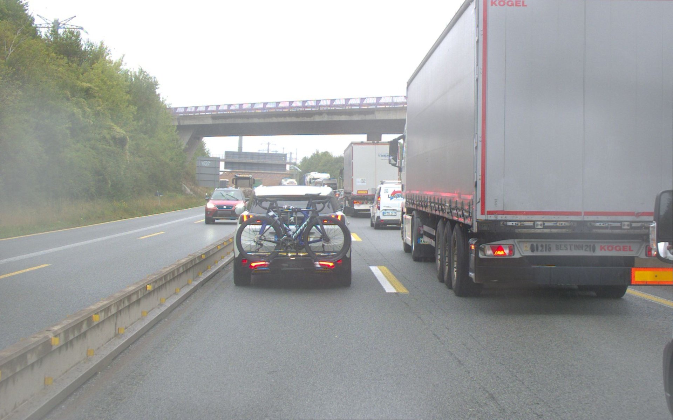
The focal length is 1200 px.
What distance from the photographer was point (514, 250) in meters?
14.1

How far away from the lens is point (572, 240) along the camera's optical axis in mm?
17477

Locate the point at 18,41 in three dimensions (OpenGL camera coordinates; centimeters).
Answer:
(-1822, 944, -6935)

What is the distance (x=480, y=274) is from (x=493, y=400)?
5379mm

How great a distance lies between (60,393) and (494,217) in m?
7.09

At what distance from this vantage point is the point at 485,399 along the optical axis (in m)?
8.78

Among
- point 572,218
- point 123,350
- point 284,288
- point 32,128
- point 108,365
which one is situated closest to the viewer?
point 108,365

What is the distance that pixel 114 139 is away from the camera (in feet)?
228

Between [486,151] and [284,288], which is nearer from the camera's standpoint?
[486,151]

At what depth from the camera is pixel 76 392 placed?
324 inches

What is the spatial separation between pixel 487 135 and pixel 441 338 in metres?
2.82

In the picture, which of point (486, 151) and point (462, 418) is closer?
point (462, 418)

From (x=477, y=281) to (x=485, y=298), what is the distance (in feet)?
0.71

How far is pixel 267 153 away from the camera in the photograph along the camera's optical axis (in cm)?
1711

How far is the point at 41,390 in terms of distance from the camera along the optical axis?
7.64m

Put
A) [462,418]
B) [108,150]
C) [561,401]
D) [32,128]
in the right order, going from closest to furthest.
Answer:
[462,418]
[561,401]
[32,128]
[108,150]

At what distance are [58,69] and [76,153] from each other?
36.8 feet

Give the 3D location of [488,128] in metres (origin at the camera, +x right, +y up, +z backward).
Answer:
(1.80, 0.89, -13.98)

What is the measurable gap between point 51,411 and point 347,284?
10.8 meters

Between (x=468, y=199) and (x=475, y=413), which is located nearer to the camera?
(x=475, y=413)

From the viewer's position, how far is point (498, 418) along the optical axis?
7995mm

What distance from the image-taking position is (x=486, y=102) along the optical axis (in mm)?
14014

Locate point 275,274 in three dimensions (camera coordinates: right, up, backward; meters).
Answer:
(-0.83, -0.98, -17.14)
